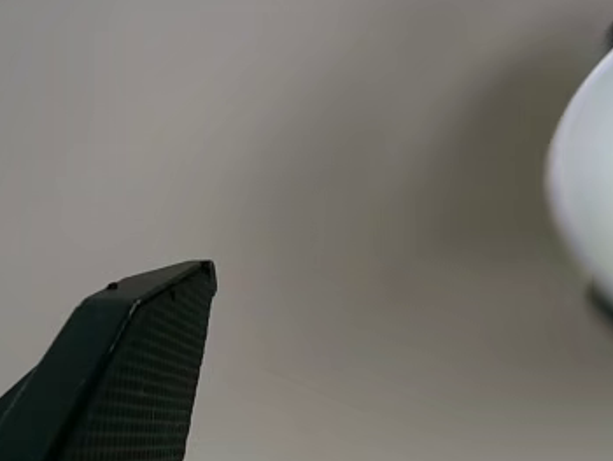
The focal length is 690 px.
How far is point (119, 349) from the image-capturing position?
2.77 inches

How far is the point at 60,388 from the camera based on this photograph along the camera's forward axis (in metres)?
0.065

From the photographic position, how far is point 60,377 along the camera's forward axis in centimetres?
6.7

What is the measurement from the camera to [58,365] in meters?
0.069
